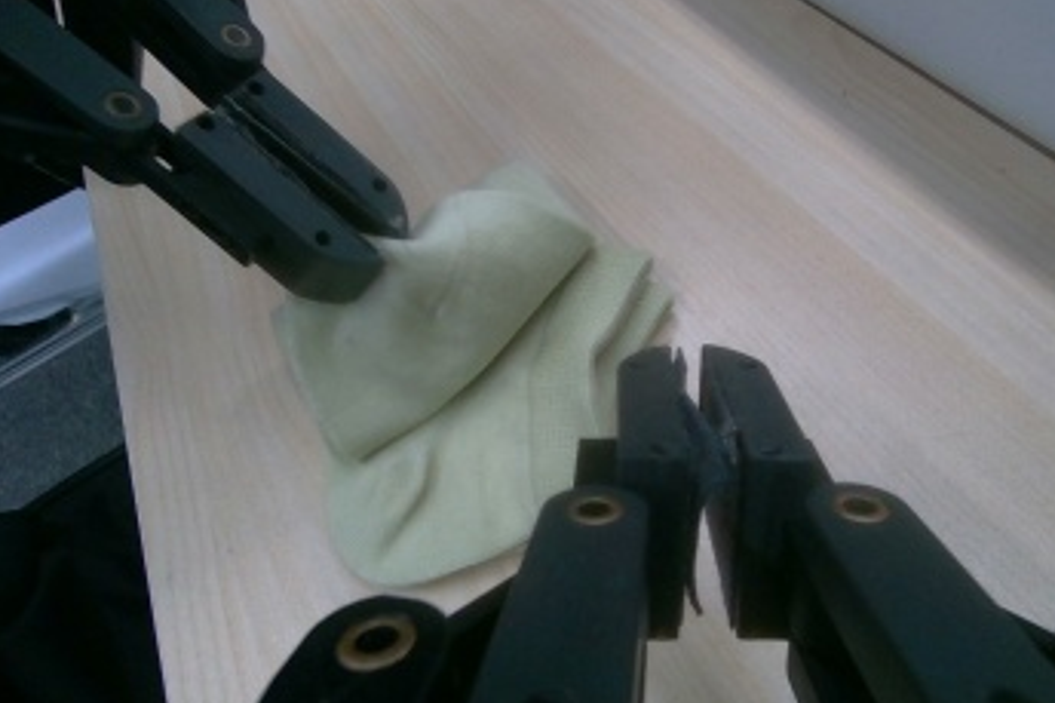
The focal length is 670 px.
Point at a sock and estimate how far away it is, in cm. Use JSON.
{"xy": [467, 357], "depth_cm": 16.3}
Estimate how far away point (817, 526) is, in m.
0.066
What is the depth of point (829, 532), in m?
0.064
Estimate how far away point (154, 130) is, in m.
0.119
